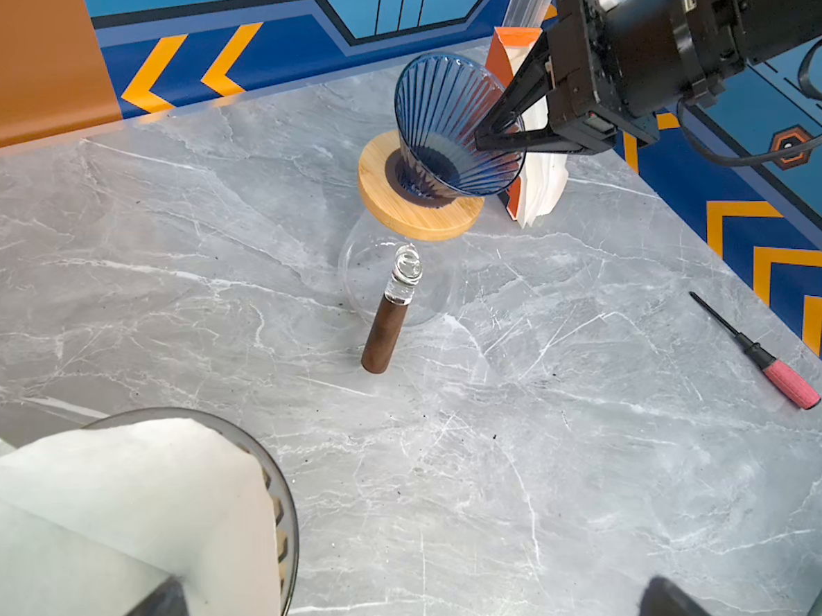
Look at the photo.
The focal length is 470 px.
Operator: State whether the grey vessel appears to the right or left of the fingertips in the image.
Robot: left
Operator: Against the grey vessel, is the blue dripper positioned right or left in this shot?
Robot: right
Operator: Is it more than 3in in a straight line from the gripper's fingertips to the white filter? Reply YES or NO.
Robot: YES
Operator: If the gripper picked up the white filter, would it bring it closer to the camera or farther from the camera to place it at the blue dripper?
Robot: farther
Operator: In the photo, which way is away from the blue dripper for the gripper, vertically speaking?
Robot: down
Operator: Seen from the camera, does the grey vessel have to move closer or farther to get over to the blue dripper?
Robot: farther
